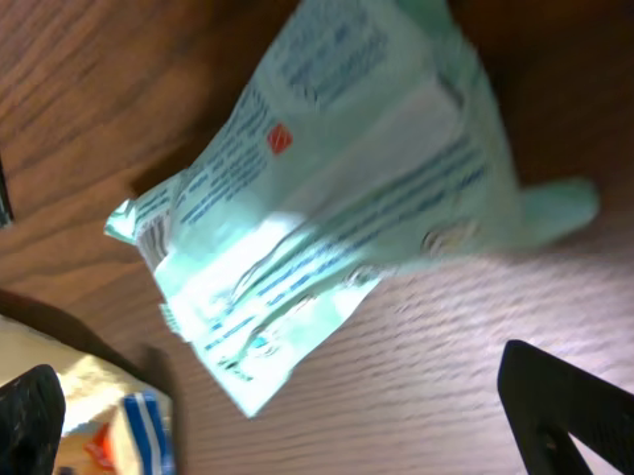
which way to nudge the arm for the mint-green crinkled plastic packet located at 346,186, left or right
right
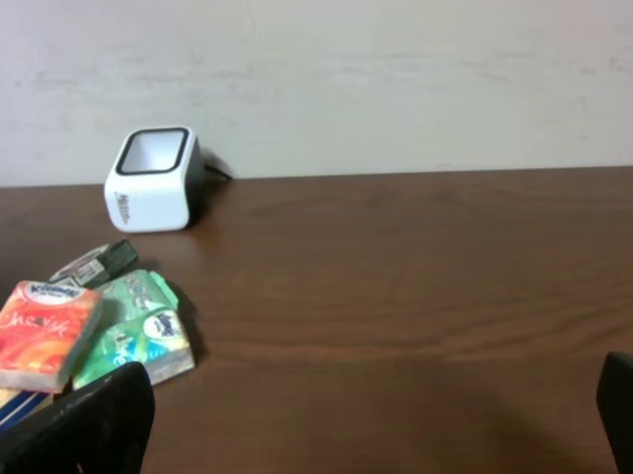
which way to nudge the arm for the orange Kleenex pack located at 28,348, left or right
left
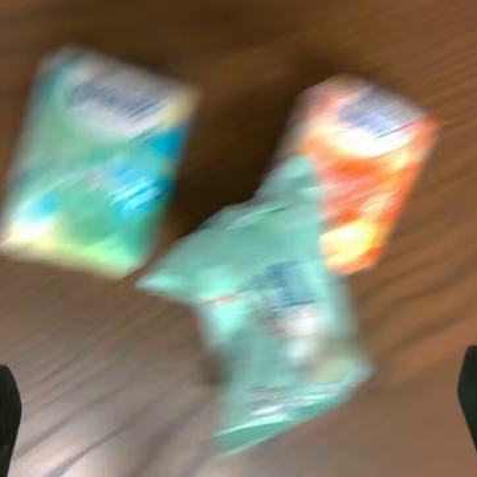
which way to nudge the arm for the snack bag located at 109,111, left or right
left
